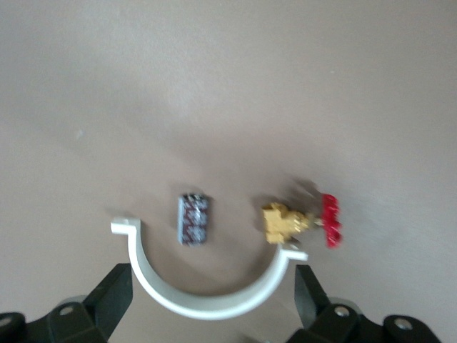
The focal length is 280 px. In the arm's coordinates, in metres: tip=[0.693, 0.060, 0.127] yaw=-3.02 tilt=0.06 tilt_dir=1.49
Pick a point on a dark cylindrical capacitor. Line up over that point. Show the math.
Dark cylindrical capacitor: at (193, 209)
Going straight down, the gripper lands at: (222, 214)
Error right in the picture ≈ -0.026 m
Error up in the picture ≈ 0.014 m
Picture right, in the arm's axes = (cos(yaw), sin(yaw)) = (cos(-3.02), sin(-3.02)) = (-0.993, -0.121)
Picture up, in the arm's axes = (-sin(yaw), cos(yaw)) = (0.121, -0.993)
Move = error right × picture right + error up × picture up = -0.026 × (-0.993, -0.121) + 0.014 × (0.121, -0.993) = (0.028, -0.011) m
Goal = tip + move = (0.693, 0.060) + (0.028, -0.011) = (0.721, 0.049) m
Length of the move = √(0.028² + (-0.011)²) = 0.030 m
Lined up before the move (within 0.02 m)? 0.030 ≥ 0.02, so no
